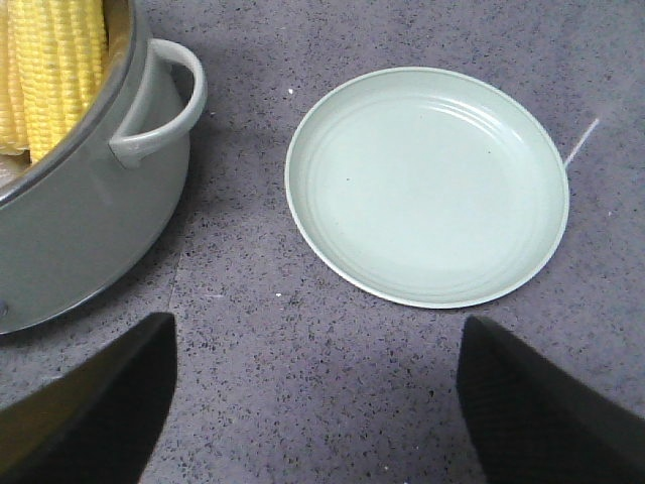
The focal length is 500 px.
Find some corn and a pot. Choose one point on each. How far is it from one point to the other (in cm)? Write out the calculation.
Corn: pixel (61, 49), depth ≈ 26.0 cm
Pot: pixel (84, 212), depth ≈ 25.4 cm
Offset in the image plane ≈ 8.5 cm
Depth offset = 26.0 - 25.4 = 0.6 cm
Straight-line distance = √(offset in the image plane² + depth offset²) = √(8.5² + 0.6²) = 8.5 cm
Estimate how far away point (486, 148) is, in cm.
37.8
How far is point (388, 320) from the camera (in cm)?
32.8
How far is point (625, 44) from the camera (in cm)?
44.9
